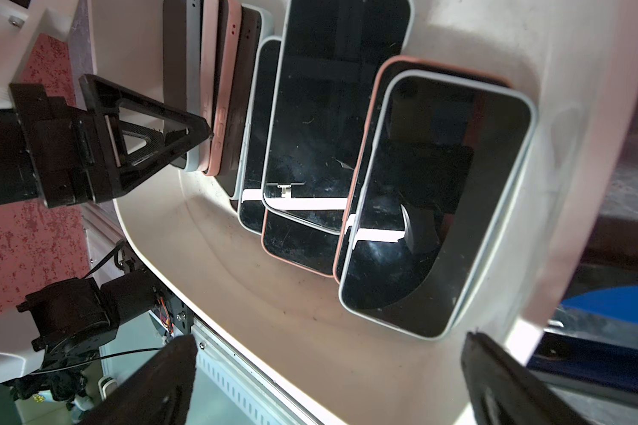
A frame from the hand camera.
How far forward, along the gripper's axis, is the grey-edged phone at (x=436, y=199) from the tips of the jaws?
0.084 meters.
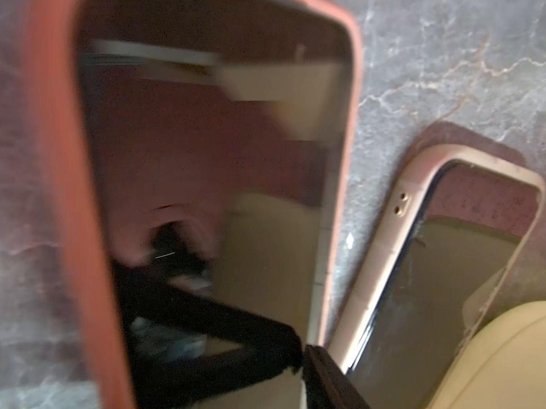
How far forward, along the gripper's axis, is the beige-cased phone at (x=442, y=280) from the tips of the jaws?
0.026 meters.
